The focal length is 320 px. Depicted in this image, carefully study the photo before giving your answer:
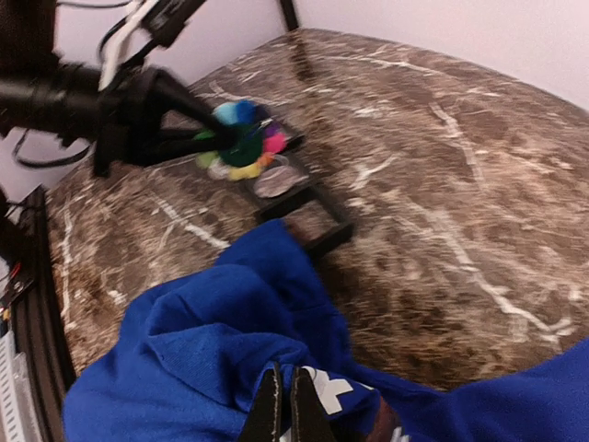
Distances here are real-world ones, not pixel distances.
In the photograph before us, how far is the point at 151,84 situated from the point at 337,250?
7.84 inches

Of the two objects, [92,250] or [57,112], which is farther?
[92,250]

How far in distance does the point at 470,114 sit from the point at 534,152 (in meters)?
0.10

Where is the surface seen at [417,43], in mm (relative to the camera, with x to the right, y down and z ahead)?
(246, -334, 493)

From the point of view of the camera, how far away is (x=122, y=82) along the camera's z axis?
17.4cm

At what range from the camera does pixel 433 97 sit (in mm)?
382

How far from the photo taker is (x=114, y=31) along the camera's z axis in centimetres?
16.0

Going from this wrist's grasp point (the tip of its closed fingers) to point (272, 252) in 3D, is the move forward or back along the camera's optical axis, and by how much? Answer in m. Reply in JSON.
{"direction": "forward", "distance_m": 0.156}

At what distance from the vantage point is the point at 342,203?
30.4cm

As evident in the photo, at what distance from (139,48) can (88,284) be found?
46.4 centimetres

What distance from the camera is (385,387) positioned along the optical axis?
0.600 feet

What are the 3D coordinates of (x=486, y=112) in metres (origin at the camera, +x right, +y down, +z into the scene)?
(0.263, -0.142, 0.340)

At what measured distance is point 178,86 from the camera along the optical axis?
21.9cm

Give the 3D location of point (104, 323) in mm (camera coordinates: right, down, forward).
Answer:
(-190, 107, 280)

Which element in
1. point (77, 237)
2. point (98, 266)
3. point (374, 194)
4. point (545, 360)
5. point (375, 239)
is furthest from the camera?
point (77, 237)

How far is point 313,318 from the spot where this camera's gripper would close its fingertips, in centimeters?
12.6

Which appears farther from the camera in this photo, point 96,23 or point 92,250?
point 96,23

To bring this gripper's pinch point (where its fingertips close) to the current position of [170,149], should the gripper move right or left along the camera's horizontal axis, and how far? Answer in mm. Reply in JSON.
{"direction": "left", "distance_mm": 89}

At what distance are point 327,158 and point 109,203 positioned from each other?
312 mm

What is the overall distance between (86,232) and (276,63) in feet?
1.49

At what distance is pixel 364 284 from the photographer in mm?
246

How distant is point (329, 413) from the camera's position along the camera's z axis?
8.5 centimetres

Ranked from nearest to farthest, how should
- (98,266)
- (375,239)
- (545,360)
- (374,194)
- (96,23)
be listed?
(545,360)
(375,239)
(374,194)
(98,266)
(96,23)

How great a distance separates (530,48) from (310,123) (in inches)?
14.51

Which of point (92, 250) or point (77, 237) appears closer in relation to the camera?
point (92, 250)

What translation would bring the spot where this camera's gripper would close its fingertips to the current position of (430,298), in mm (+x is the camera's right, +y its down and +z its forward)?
(111, 8, 129)

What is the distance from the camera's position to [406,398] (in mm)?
176
